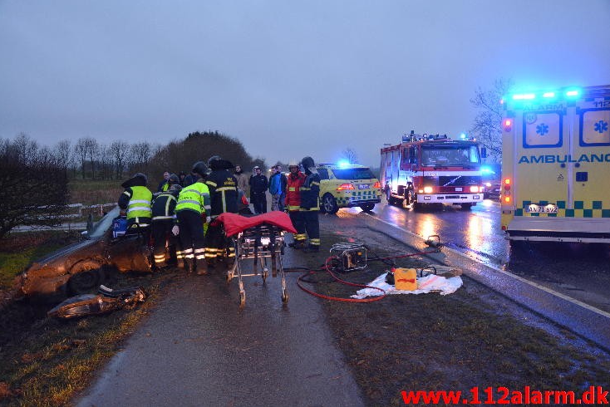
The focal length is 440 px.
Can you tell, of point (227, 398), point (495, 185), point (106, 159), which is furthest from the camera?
point (106, 159)

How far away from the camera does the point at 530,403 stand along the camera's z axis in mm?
3237

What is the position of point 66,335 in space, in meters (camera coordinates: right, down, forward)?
(-2.58, 1.43, 4.80)

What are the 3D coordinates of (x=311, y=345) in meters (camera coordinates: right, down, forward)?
(0.06, 1.38, 4.32)

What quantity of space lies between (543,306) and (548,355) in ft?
5.24

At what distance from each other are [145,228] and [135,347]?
12.4 feet

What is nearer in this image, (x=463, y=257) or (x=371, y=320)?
(x=371, y=320)

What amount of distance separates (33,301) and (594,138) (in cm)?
978

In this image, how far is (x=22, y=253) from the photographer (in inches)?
400

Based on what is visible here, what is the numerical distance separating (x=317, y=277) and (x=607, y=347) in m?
3.97

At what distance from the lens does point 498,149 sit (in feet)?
124

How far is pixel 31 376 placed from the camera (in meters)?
3.75

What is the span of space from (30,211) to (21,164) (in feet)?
3.72

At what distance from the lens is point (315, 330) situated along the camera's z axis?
4.75 meters

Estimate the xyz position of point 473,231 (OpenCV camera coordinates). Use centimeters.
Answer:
(454, 75, 1200)

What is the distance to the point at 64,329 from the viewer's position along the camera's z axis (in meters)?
5.08

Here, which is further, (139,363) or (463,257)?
(463,257)

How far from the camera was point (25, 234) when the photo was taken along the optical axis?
12.5 meters

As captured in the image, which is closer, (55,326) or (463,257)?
(55,326)

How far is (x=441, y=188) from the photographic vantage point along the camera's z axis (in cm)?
1713

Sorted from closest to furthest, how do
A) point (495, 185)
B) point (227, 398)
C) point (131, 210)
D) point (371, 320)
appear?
point (227, 398), point (371, 320), point (131, 210), point (495, 185)

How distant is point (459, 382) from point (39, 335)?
464 cm

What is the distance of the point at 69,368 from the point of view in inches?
151
